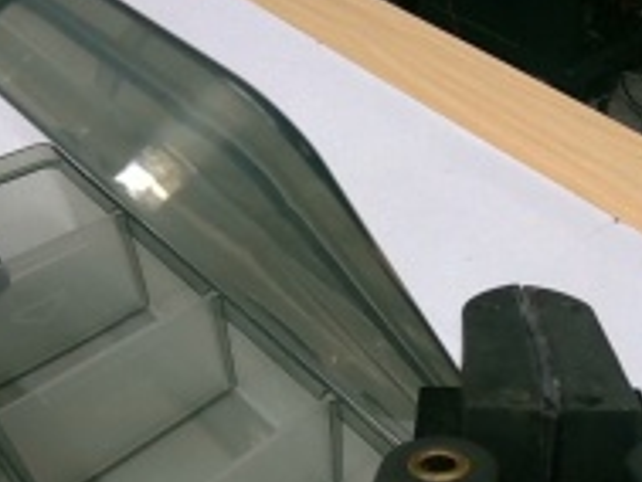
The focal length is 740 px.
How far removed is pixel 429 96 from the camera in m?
0.417

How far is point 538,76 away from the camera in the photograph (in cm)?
153.2

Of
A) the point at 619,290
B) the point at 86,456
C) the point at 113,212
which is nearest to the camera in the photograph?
the point at 86,456

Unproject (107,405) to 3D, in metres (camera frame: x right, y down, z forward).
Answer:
(-0.055, 0.043, 0.203)

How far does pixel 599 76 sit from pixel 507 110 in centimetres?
129.3

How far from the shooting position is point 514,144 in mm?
379

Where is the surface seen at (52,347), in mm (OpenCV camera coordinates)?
(-82, 34, 246)

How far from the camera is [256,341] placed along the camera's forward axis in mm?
215

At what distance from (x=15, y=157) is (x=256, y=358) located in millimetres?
109

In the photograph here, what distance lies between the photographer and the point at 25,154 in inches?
10.44

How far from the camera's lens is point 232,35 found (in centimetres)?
42.5

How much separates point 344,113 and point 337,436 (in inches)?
8.17

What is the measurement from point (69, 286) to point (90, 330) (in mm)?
20

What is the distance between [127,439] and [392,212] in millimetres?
139

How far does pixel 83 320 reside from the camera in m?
0.248

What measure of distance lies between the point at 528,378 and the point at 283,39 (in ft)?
1.203

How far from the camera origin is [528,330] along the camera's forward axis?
91 mm

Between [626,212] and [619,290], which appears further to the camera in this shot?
[626,212]

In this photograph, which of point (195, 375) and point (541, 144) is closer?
point (195, 375)

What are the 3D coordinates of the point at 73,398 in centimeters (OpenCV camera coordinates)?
(-6.0, 3.9, 19.3)

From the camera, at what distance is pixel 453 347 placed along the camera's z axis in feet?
0.812

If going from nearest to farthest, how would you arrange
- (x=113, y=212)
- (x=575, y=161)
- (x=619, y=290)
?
(x=113, y=212) < (x=619, y=290) < (x=575, y=161)

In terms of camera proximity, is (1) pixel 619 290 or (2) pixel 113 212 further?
(1) pixel 619 290
